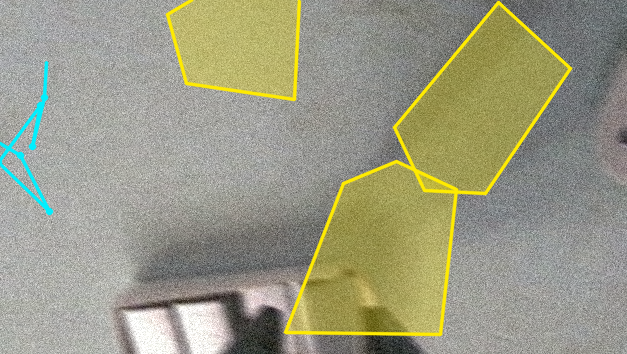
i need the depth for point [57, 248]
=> approximately 17.2 cm
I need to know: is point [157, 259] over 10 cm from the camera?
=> yes
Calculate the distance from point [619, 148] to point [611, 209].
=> approximately 1.5 cm
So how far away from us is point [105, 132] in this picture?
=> approximately 15.9 cm
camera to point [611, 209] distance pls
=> approximately 15.3 cm
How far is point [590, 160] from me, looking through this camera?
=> approximately 14.9 cm
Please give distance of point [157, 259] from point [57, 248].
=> approximately 2.6 cm
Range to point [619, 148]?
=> approximately 14.6 cm
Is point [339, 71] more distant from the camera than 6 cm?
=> yes
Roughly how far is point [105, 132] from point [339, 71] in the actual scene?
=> approximately 5.5 cm
